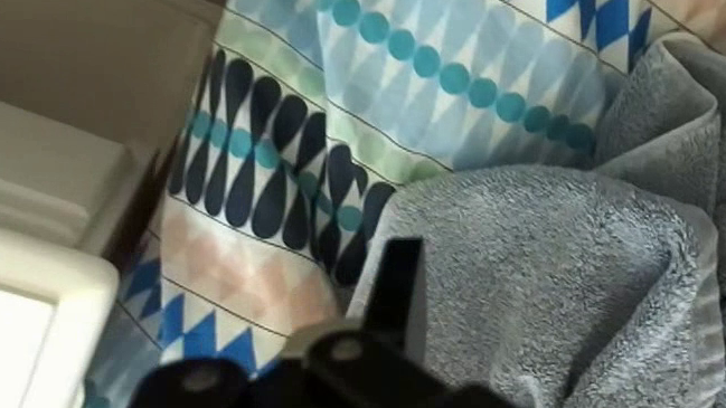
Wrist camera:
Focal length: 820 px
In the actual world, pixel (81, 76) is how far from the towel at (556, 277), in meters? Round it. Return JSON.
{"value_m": 0.70}
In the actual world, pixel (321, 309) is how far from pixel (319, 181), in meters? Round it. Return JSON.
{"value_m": 0.08}
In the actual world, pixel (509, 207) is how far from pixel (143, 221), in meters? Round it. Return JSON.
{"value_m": 0.28}
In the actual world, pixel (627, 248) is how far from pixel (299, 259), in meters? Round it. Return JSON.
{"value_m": 0.18}
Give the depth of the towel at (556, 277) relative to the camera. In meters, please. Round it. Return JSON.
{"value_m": 0.43}
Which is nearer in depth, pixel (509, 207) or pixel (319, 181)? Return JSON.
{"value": "pixel (509, 207)"}
